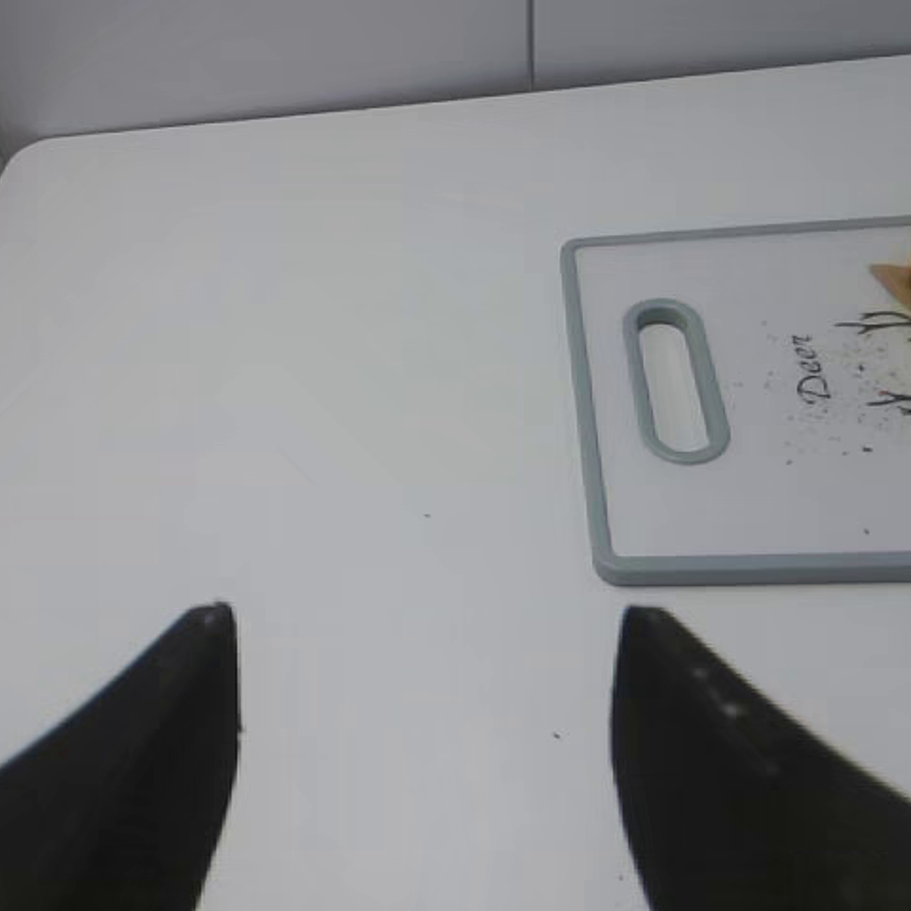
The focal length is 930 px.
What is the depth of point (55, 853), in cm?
6.7
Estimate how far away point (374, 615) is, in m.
0.40
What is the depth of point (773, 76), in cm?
63.7
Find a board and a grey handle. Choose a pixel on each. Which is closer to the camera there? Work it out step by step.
Board: at (813, 479), depth ≈ 41.1 cm
Grey handle: at (661, 312), depth ≈ 49.4 cm
Comparison: 41.1 < 49.4
Closer to the camera: board
